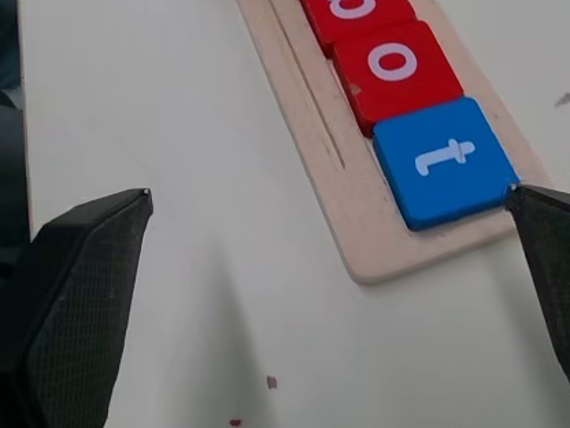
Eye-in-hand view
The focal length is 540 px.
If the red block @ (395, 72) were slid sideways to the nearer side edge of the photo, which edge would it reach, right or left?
right
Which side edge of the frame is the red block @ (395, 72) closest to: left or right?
right
